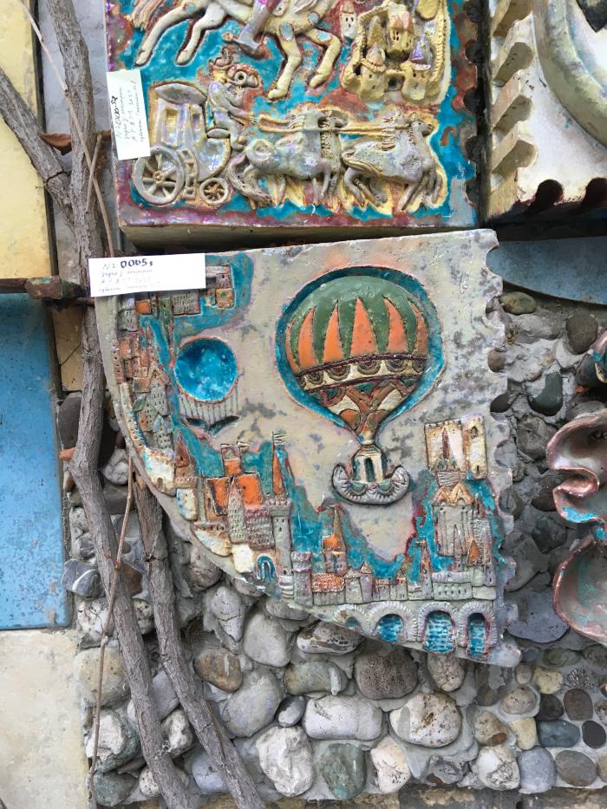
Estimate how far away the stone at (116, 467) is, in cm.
85.1
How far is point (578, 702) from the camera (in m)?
0.814
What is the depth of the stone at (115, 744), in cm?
86.4
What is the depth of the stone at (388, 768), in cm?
86.8
